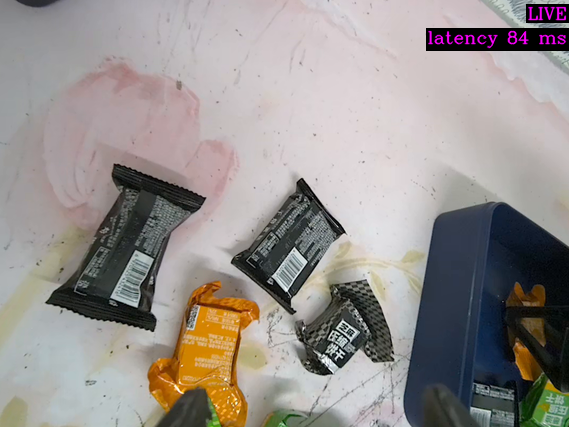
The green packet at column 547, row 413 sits 35 cm from the gripper's fingertips.
